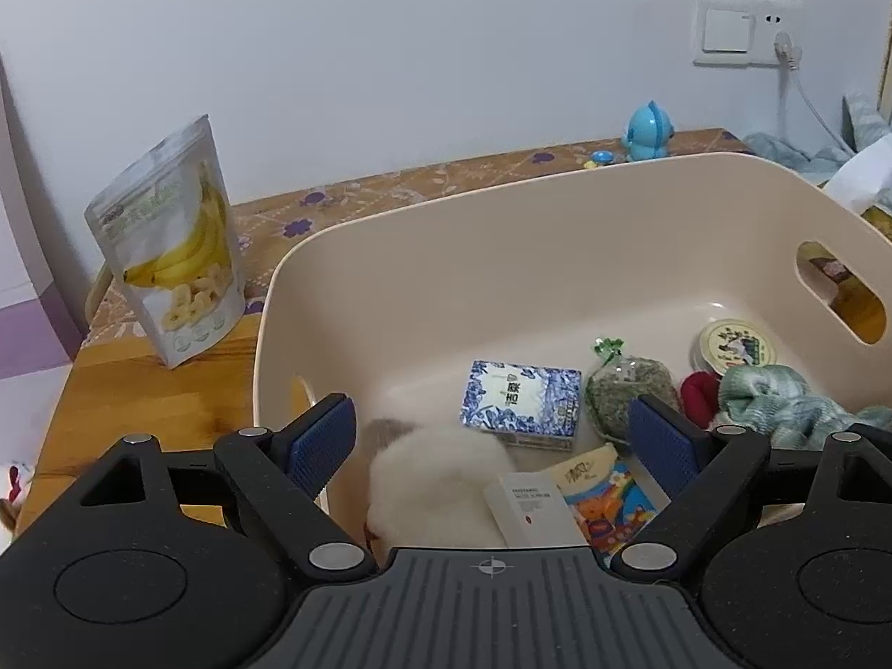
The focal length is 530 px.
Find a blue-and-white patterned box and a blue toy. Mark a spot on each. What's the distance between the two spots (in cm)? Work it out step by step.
Blue-and-white patterned box: at (521, 397), depth ≈ 28.4 cm
Blue toy: at (649, 134), depth ≈ 50.6 cm
Gap across the image ≈ 25.2 cm
Depth gap = 50.6 - 28.4 = 22.2 cm
Distance = √(gap across the image² + depth gap²) = √(25.2² + 22.2²) = 33.6 cm
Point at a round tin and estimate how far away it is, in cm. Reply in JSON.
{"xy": [738, 347], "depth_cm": 30.2}
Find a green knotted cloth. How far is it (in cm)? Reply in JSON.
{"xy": [780, 404], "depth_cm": 19.5}
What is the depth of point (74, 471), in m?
0.267
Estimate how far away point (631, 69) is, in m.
0.557
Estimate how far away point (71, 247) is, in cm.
49.9
